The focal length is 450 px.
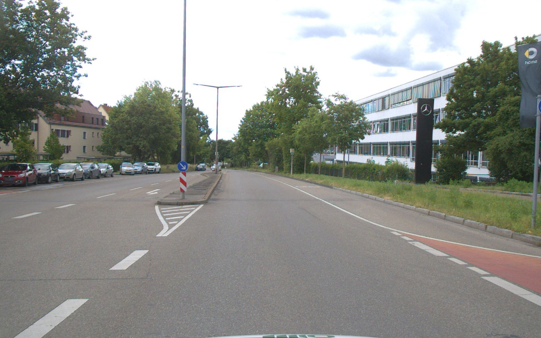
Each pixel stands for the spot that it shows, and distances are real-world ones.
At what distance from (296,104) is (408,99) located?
1903 cm

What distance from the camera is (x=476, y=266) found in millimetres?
7182

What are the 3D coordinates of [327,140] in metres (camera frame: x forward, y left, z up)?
(40.47, -4.72, 2.19)

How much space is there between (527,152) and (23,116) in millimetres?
33207

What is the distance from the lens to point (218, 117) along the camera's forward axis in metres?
62.1

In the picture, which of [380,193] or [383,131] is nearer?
[380,193]

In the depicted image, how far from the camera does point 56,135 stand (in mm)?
69847

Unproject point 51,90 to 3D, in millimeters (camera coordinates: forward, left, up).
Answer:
(30586, 14991, 4833)

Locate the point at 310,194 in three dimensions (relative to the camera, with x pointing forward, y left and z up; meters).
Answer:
(22.75, -1.80, -1.34)

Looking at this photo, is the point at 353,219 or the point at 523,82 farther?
the point at 523,82

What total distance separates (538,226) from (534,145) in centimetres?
1941

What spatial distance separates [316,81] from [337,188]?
3144 centimetres

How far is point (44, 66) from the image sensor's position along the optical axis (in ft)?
101

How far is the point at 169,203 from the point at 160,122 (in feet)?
195

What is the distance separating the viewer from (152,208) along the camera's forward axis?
52.4ft

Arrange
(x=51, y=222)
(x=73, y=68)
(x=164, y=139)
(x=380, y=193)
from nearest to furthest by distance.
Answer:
(x=51, y=222) → (x=380, y=193) → (x=73, y=68) → (x=164, y=139)

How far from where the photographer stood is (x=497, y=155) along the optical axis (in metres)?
28.0

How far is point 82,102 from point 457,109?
93.5 ft

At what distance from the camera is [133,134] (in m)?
71.9

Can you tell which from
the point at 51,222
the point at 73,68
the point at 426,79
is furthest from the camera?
the point at 426,79

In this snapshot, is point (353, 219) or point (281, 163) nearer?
point (353, 219)

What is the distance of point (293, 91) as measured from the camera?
54.5m

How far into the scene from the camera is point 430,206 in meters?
14.7
